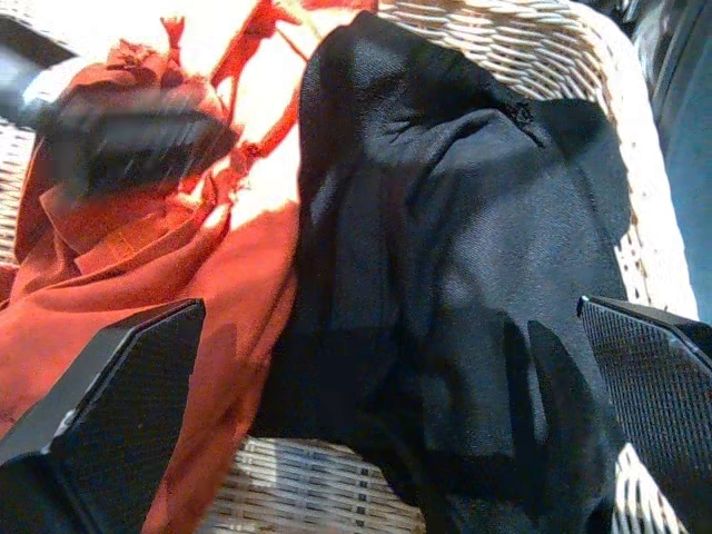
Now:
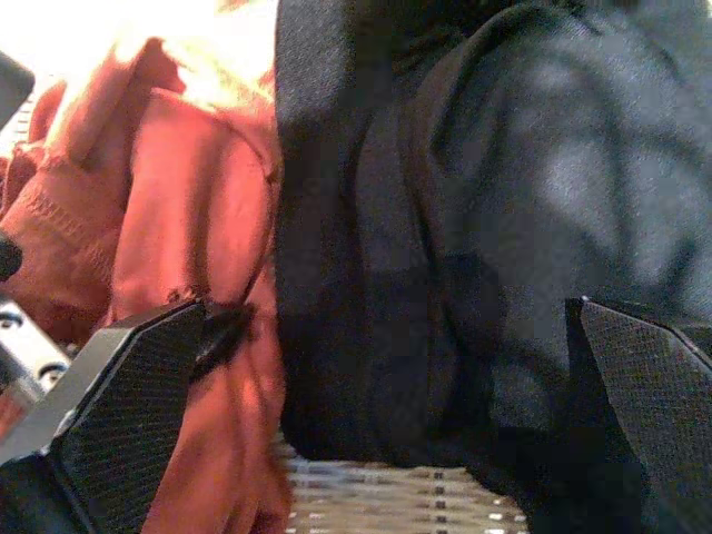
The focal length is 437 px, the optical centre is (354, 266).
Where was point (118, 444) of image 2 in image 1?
on the gripper
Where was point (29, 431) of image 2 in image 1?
on the gripper
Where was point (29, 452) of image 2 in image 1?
on the gripper
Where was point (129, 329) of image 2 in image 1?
on the gripper
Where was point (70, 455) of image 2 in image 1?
on the gripper
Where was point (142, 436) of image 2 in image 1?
on the gripper
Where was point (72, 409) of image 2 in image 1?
on the gripper
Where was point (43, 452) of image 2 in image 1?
on the gripper
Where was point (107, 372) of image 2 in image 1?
on the gripper
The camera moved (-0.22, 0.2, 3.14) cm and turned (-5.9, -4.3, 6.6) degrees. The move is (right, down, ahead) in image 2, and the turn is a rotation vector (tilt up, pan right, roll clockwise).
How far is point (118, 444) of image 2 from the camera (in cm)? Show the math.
In image 1: it moves with the camera, so can't triangulate
Depth ~ 6.6 cm
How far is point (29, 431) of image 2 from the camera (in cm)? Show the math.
In image 1: it moves with the camera, so can't triangulate
Depth ~ 5.6 cm
